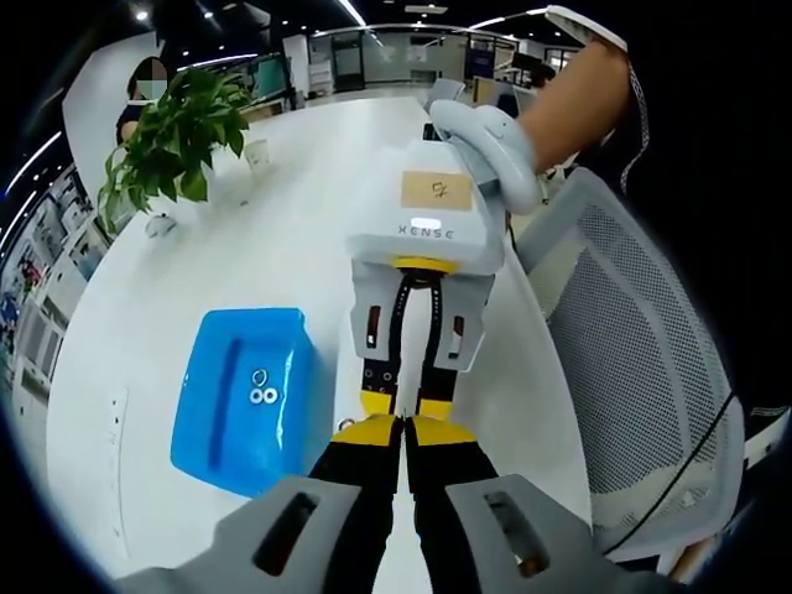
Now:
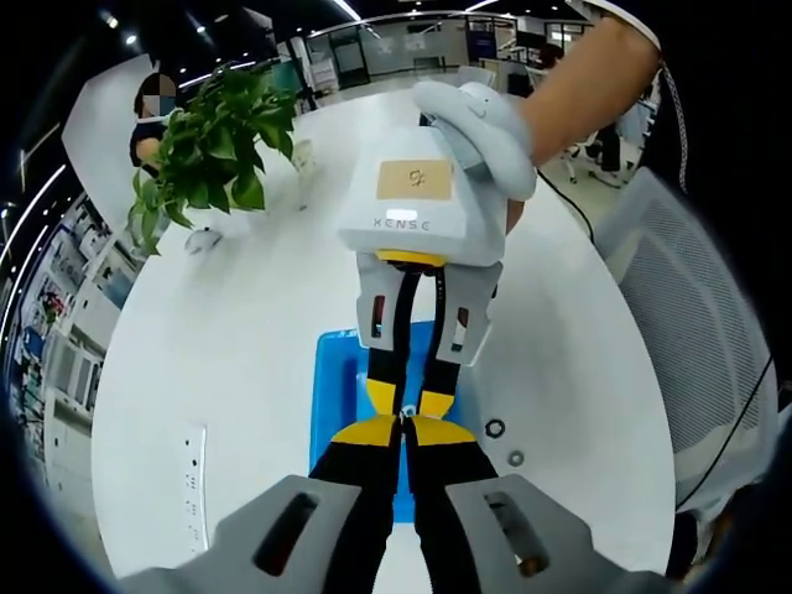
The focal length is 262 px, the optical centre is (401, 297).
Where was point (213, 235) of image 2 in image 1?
[168, 221]
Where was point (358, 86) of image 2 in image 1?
[352, 91]
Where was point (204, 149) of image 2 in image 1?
[161, 142]
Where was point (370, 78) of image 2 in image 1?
[366, 85]
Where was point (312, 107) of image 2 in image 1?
[293, 106]
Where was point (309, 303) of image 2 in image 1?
[222, 289]
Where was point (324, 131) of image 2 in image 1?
[292, 132]
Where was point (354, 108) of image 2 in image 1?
[329, 111]
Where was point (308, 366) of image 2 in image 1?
hidden
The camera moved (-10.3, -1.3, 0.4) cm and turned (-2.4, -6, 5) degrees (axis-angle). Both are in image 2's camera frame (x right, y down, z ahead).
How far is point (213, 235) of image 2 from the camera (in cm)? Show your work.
In image 1: (168, 221)
Lens distortion: too large to triangulate
Estimated depth: about 47.5 cm
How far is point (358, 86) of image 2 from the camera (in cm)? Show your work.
In image 1: (352, 91)
Lens distortion: too large to triangulate
Estimated depth: about 436.0 cm
